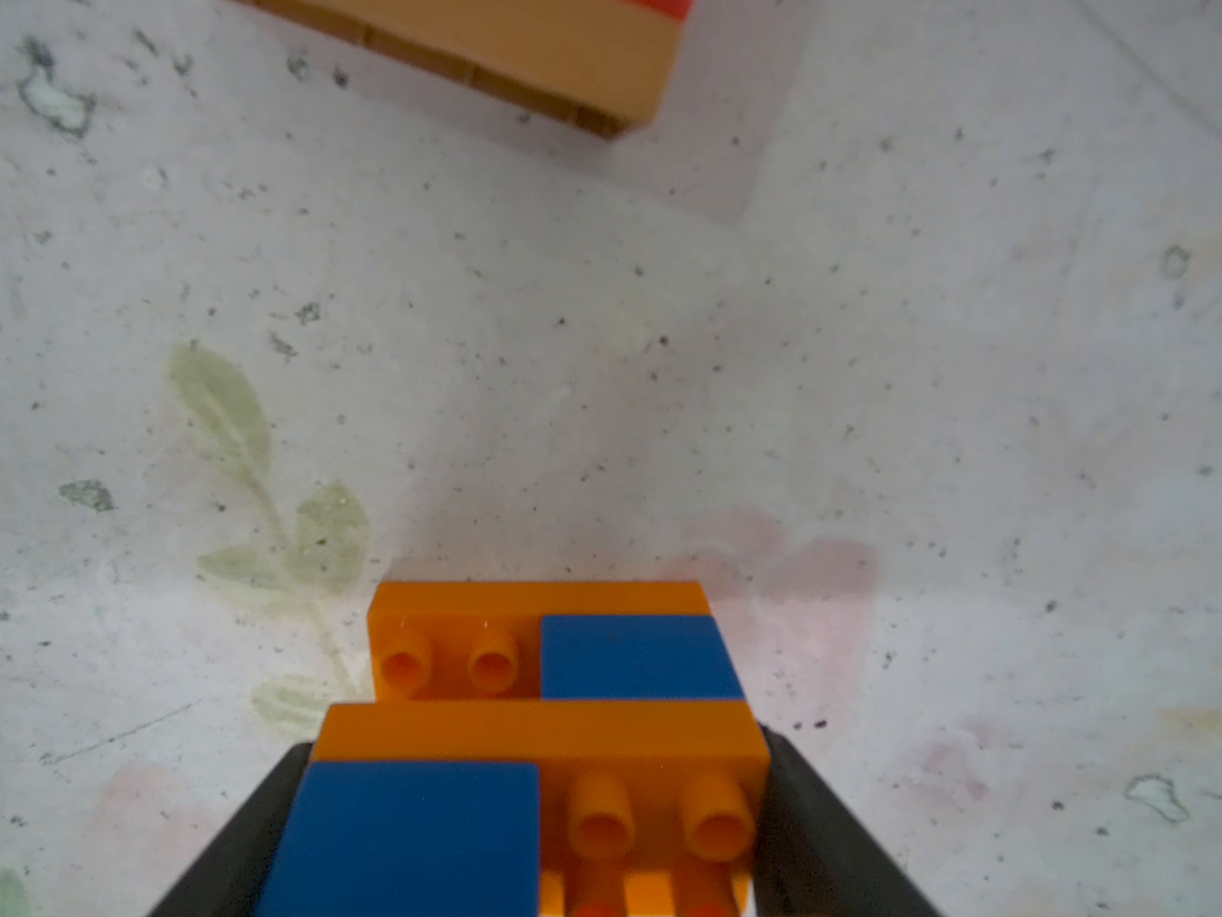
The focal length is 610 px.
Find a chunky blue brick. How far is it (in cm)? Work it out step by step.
Pixel: (408, 843)
Opposite edges: (278, 845), (538, 845)
Size in the image = 538 - 278 = 260 px
Actual size ≈ 3.1 cm
Depth = focal length × actual size / size in the image = 610 × 3.1 / 260 = 7.3 cm
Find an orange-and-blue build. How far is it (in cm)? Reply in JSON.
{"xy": [522, 806], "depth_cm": 7.6}
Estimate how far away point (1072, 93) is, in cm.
9.1
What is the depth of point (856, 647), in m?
0.124
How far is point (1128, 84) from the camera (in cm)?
9.0
